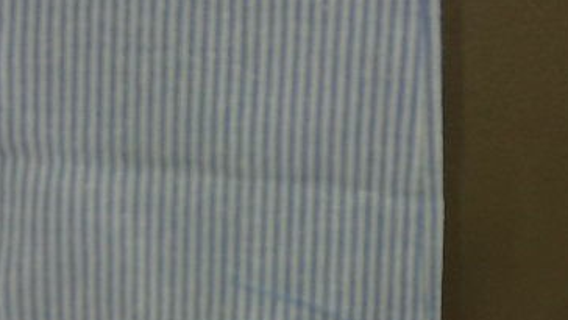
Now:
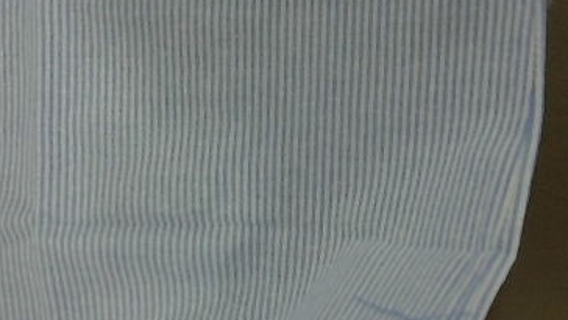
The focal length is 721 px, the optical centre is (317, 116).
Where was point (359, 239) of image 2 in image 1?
[159, 176]
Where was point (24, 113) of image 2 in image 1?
out of view
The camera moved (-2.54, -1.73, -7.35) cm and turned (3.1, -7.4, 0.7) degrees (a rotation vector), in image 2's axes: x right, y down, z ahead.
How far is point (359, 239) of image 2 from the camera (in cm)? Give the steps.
Match in image 1: (159, 176)
Lens distortion: small
Without the rotation = (159, 176) rotated by (-3.1, 7.4, -0.7) degrees = (255, 215)
Disparity in x = 255 - 359 = -104 px
Pixels from centre = 255 - 317 = -62 px
Depth = (focal length * move right - pixels from centre * move ahead) / disparity = (721 * (-2.54) - (-62) * (-7.35)) / (-104) = (-1831.34 - 455.7) / (-104) = -2287.04 / (-104) = 22.0 cm
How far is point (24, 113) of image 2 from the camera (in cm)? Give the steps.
Match in image 1: out of view, so can't triangulate
Depth by eye ≈ 23.8 cm
